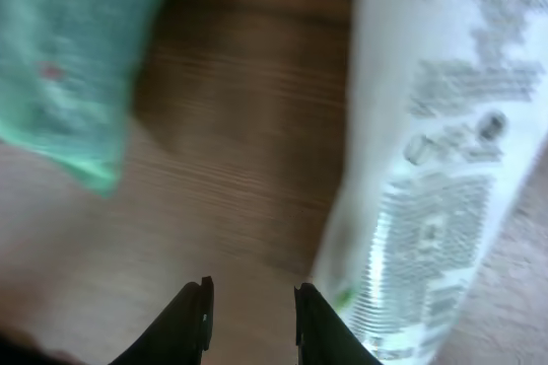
how to center the jaws on the white packet near (458, 96)? left or right, up or down, how much
Report lengths in inches. A rough figure will do.
=> Right: 2 inches, then up: 2 inches
